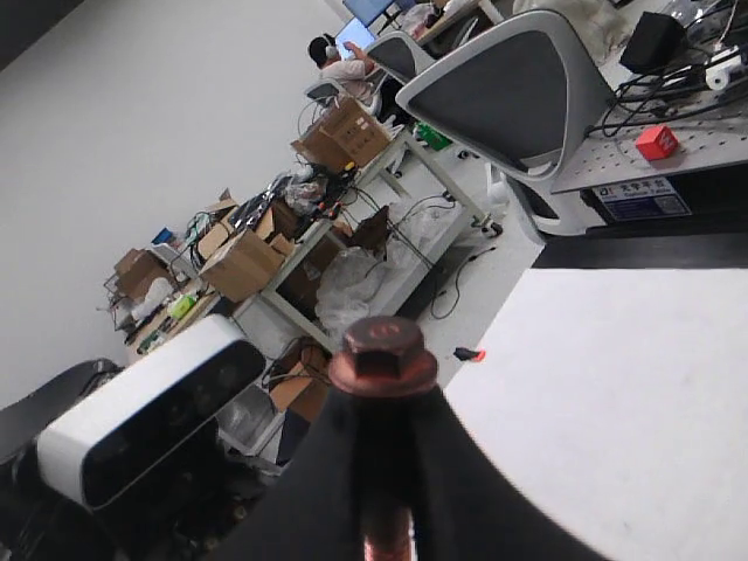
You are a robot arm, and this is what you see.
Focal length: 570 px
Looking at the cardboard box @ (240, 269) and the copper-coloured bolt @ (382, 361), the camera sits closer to the copper-coloured bolt.
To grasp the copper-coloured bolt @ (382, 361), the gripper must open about two centimetres.
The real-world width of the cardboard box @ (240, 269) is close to twenty-three centimetres.
